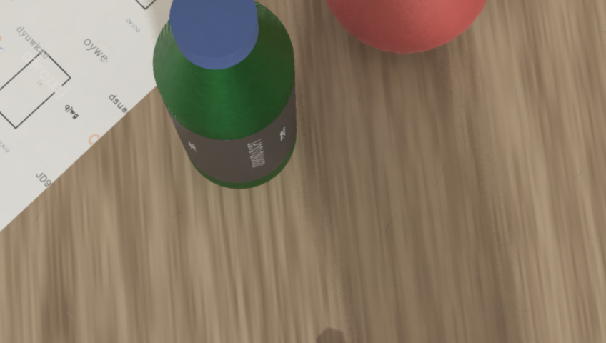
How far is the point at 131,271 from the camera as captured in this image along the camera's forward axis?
0.53 metres

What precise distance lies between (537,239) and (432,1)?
0.417 ft

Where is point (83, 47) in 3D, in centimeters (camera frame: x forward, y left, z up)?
(55.3, 10.8, 6.1)

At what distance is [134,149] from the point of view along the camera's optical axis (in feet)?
1.78

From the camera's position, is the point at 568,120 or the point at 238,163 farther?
the point at 568,120

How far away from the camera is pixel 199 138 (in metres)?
0.45

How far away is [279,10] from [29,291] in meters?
0.18

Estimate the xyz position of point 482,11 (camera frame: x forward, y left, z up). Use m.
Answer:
(0.557, -0.089, 0.079)

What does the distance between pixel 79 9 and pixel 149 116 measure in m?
0.07

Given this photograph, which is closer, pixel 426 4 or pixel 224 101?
pixel 224 101

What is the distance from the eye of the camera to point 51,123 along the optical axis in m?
0.55

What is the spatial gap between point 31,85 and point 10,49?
0.02m

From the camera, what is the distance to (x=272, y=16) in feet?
1.42

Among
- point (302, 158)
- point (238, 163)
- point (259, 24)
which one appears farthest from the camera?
point (302, 158)

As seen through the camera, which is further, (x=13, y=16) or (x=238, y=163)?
(x=13, y=16)

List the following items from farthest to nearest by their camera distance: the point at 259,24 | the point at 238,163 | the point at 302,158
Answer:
the point at 302,158, the point at 238,163, the point at 259,24

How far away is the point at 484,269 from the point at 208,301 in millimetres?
131

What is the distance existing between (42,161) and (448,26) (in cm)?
20.3

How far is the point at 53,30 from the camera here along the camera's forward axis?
1.820 feet

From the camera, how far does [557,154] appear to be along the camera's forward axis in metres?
0.54

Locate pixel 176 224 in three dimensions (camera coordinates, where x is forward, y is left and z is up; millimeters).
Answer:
(534, 60, -25)

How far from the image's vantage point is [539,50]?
1.812 ft

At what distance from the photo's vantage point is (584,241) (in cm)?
53.2
